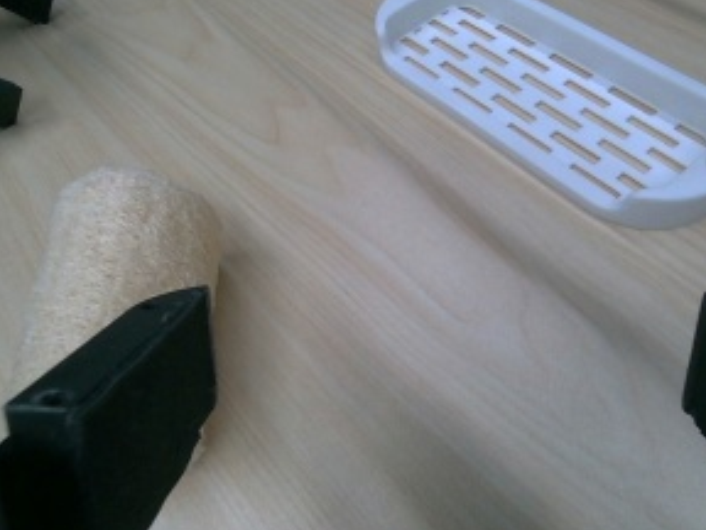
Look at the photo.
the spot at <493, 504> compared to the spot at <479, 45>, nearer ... The spot at <493, 504>
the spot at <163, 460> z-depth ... 8 centimeters
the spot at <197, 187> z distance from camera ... 22 centimeters
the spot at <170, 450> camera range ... 8 centimeters
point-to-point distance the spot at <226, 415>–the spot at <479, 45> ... 19 centimeters
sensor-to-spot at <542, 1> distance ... 26 centimeters
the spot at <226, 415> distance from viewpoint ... 17 centimeters
